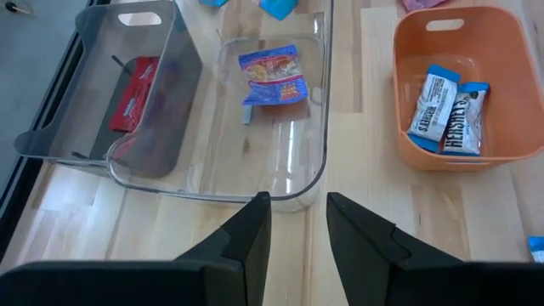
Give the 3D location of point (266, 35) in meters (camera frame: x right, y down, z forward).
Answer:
(-0.011, -0.162, 0.369)

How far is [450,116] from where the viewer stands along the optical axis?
0.27 meters

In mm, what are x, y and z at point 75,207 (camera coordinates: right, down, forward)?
(-237, 62, 325)

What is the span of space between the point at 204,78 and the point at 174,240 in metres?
0.20

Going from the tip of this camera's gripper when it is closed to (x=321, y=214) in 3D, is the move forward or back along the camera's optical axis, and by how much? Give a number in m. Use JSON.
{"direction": "forward", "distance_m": 0.162}

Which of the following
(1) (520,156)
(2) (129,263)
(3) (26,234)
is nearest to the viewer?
(2) (129,263)

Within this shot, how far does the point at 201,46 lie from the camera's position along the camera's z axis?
0.38 m

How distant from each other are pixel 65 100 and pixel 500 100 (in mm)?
474

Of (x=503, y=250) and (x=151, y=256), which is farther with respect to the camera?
(x=151, y=256)

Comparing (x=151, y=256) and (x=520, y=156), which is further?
(x=151, y=256)

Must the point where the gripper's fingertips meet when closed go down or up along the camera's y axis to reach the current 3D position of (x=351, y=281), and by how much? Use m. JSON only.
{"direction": "down", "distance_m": 0.018}

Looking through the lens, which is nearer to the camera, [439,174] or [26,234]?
[439,174]

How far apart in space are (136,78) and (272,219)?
265mm

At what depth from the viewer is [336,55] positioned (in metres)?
0.34

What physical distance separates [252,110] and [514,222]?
0.908 feet

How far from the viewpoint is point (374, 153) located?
284 mm

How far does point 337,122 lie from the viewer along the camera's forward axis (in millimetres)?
304

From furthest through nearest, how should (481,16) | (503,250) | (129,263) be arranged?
1. (481,16)
2. (503,250)
3. (129,263)

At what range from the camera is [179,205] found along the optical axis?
0.30 m

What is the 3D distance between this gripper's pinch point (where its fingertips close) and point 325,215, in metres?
0.17

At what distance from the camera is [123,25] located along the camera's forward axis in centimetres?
34.8

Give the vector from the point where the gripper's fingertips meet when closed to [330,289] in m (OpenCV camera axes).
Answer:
(0.040, 0.101, 0.137)

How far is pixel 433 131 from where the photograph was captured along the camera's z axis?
26.4 centimetres

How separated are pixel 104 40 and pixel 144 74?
67mm

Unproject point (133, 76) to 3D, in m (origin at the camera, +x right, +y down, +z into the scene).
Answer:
(-0.192, -0.107, 0.373)

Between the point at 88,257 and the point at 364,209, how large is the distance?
32.7cm

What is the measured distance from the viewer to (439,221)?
0.25m
